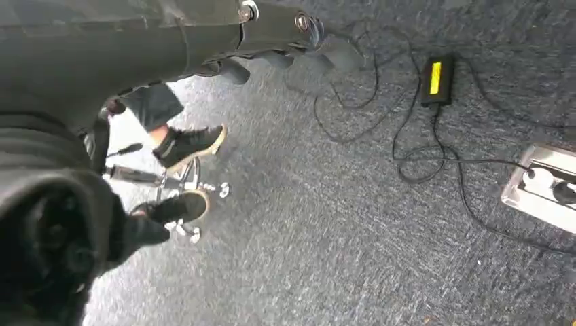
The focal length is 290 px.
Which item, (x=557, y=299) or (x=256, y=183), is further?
(x=256, y=183)

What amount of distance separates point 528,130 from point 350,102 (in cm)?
39.9

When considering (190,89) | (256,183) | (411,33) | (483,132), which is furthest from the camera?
(190,89)

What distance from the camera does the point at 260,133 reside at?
1.018m

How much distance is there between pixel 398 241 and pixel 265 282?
40.0cm

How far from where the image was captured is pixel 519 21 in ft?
1.884

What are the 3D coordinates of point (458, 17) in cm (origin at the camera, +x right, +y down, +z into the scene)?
(38.0, -33.7, 66.2)

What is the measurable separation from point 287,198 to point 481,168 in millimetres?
484

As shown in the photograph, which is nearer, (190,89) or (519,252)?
(519,252)

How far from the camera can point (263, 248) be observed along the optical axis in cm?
85.1

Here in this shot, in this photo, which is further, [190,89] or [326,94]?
[190,89]

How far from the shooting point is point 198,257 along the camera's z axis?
103.5 cm

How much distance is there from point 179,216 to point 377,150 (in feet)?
2.150

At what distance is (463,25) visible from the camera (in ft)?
2.126

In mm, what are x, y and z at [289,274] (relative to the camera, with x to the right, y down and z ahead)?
(-8, 292, 764)

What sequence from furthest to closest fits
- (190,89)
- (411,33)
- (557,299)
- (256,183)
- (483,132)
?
(190,89), (256,183), (411,33), (483,132), (557,299)

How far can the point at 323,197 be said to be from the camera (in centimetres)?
76.1

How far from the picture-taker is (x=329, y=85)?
87.0cm

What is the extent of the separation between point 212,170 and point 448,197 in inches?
33.52

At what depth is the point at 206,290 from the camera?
958 millimetres

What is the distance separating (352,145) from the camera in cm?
75.0

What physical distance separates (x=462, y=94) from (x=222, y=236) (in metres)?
0.806

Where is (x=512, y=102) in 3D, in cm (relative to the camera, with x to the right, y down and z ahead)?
(41.5, -11.6, 54.3)
